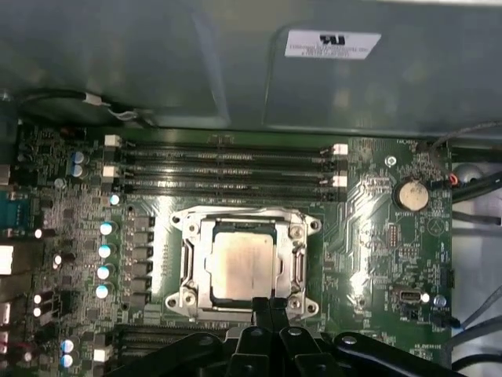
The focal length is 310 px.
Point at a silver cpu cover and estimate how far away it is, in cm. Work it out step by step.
Position in the image: (243, 253)
Edges: (181, 262), (305, 265)
Size in the image = √((305 - 181)² + (265 - 262)²) = 124 px
Physical size ≈ 8.2 cm
Distance = focal length × physical size / size in the image = 310 × 8.2 / 124 = 20.5 cm
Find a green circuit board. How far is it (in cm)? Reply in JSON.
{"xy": [375, 250], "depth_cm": 21.2}
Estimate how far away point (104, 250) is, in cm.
20.2
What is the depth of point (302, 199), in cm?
21.2
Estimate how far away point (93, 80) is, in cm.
15.1
